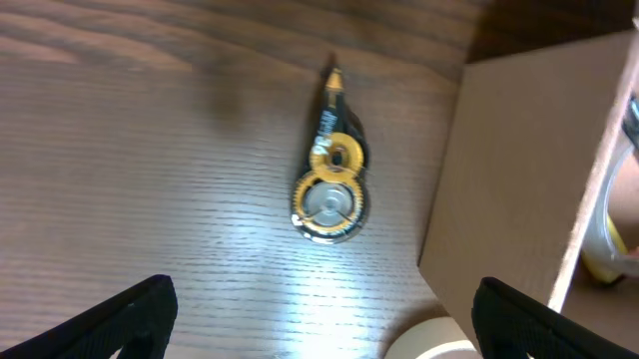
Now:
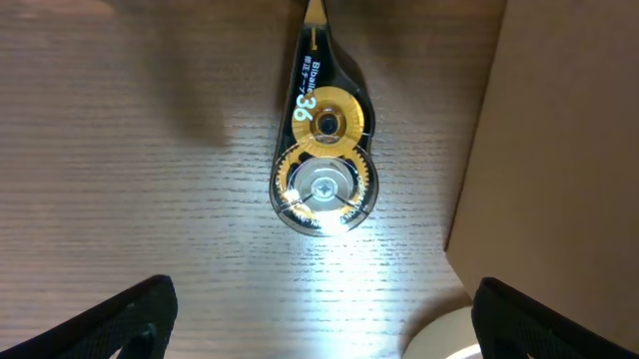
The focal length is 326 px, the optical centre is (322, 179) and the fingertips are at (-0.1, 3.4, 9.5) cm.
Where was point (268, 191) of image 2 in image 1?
[287, 207]
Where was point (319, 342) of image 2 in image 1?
[312, 345]
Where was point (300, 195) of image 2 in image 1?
[311, 210]
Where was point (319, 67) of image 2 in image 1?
[336, 119]
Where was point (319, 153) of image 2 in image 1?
[328, 178]
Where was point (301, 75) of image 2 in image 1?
[320, 122]
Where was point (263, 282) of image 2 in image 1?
[269, 285]
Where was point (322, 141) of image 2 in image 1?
[332, 170]
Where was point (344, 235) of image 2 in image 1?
[340, 248]
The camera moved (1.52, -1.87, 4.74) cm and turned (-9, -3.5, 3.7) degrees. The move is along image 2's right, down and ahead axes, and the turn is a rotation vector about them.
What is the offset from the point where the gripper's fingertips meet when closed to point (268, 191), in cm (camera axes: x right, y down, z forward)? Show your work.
Same point in image 1: (287, 207)
Lens distortion: small
With the camera's turn undone = (287, 207) rotated by (9, 3.5, -3.7) degrees = (307, 157)
Disparity in x = 307 - 268 = 39 px
Pixels from centre = 307 - 322 = -15 px
Depth = (focal length * move right - pixels from centre * move ahead) / disparity = (326 * 1.52 - (-15) * 4.74) / 39 = (495.52 - (-71.1)) / 39 = 566.62 / 39 = 14.5 cm
Right of the camera = (x - centre x) * depth / focal length = (268 - 322) * 14.5 / 326 = -2.4 cm
Down from the camera = (y - centre y) * depth / focal length = (191 - 179) * 14.5 / 326 = 0.5 cm
Offset = (right, down, depth) - fingertips = (-2.4, 0.5, 14.5) - (-0.1, 3.4, 9.5) = (-2.3, -2.9, 5.0) cm
Would closing now pinch that exact spot? no
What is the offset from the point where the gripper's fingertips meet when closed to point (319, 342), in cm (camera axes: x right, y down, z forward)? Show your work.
Same point in image 1: (312, 345)
Lens distortion: small
With the camera's turn undone = (312, 345) rotated by (9, 3.5, -3.7) degrees = (340, 285)
Disparity in y = 285 - 342 = -57 px
Pixels from centre = 285 - 179 = 106 px
Depth = (focal length * move down - pixels from centre * move ahead) / disparity = (326 * (-1.87) - 106 * 4.74) / (-57) = (-609.62 - 502.44) / (-57) = -1112.06 / (-57) = 19.5 cm
Right of the camera = (x - centre x) * depth / focal length = (319 - 322) * 19.5 / 326 = -0.2 cm
Down from the camera = (y - centre y) * depth / focal length = (342 - 179) * 19.5 / 326 = 9.8 cm
Offset = (right, down, depth) - fingertips = (-0.2, 9.8, 19.5) - (-0.1, 3.4, 9.5) = (-0.1, 6.4, 10.0) cm
Would closing now pinch that exact spot? no
